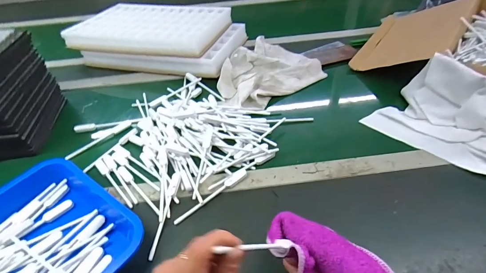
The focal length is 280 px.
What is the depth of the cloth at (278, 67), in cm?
73.6
